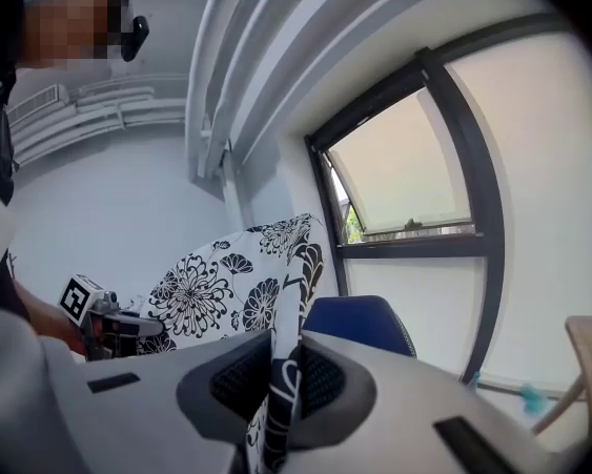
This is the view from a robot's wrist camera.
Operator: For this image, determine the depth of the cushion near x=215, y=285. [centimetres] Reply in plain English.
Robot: Measured from the camera, the cushion near x=215, y=285 is 23 centimetres away.
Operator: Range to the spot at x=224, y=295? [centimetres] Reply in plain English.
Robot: Relative to the camera, the spot at x=224, y=295 sits at a depth of 22 centimetres.
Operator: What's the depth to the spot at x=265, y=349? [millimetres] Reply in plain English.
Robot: The distance from the camera to the spot at x=265, y=349 is 83 millimetres.
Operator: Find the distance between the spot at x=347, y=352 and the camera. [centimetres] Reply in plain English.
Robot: The distance from the camera to the spot at x=347, y=352 is 7 centimetres.
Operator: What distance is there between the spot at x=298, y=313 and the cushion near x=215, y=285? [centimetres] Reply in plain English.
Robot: A straight line from the spot at x=298, y=313 to the cushion near x=215, y=285 would be 19 centimetres long.
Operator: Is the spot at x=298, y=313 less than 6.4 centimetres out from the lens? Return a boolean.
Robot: false
